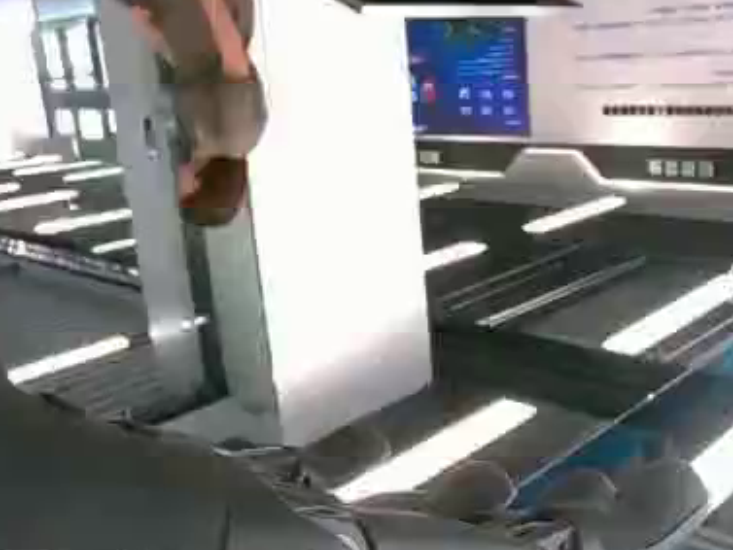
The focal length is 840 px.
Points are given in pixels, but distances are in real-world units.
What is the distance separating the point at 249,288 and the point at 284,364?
346 millimetres

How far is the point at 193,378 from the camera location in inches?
158.74

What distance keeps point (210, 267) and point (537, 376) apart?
5.236 ft

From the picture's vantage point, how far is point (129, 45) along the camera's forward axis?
3.792m

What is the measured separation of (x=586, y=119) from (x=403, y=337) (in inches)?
133.04

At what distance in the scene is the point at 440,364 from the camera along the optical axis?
432.2cm

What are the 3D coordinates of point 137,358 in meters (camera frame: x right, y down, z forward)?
(-1.055, 0.394, 4.146)

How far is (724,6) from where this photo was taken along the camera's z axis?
5676 mm

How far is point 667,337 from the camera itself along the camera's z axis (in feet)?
13.495

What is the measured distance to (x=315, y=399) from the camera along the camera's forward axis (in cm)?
369.1

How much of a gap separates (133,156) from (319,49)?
1029 mm

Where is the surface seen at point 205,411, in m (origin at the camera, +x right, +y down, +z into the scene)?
(-0.686, 0.595, 3.811)

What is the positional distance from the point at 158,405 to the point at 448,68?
381.2 centimetres

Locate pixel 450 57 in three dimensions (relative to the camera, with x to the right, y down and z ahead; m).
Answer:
(0.673, -1.715, 6.595)

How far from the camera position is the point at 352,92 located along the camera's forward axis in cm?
361.0

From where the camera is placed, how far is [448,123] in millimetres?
6647

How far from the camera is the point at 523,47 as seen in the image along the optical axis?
6.807 m
